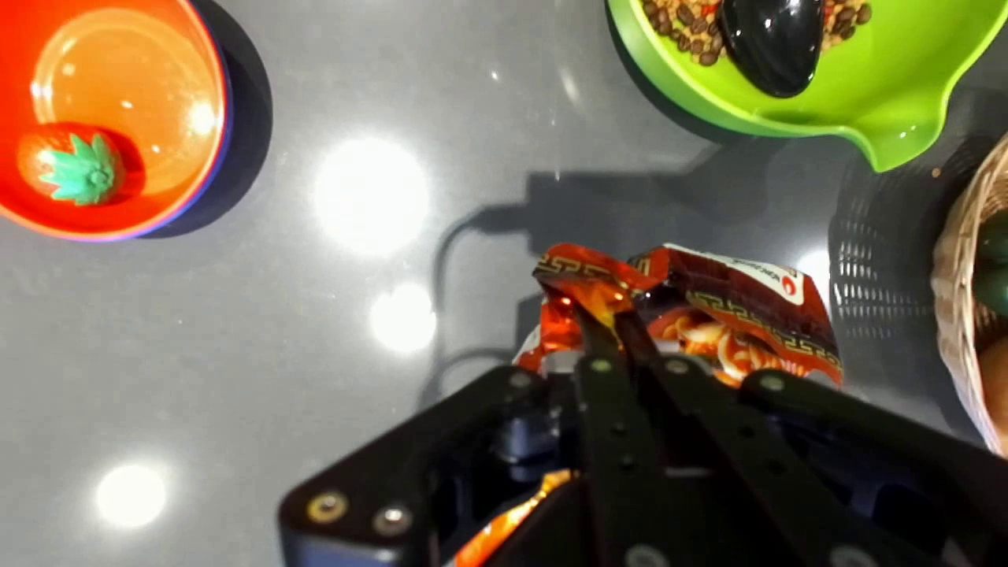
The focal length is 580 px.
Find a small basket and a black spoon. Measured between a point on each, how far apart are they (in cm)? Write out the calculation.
Small basket: pixel (971, 327), depth ~ 30.8 cm
Black spoon: pixel (772, 28), depth ~ 30.4 cm
Offset across the image ~ 19.1 cm
Depth offset = 30.8 - 30.4 = 0.4 cm
Distance = sqrt(offset across the image**2 + depth offset**2) = sqrt(19.1**2 + 0.4**2) = 19.1 cm
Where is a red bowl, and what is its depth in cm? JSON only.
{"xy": [110, 61], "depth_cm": 31.5}
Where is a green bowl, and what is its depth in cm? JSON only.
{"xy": [872, 101], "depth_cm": 29.8}
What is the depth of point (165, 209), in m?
0.288
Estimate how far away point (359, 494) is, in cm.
8.7
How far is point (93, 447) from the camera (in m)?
0.348
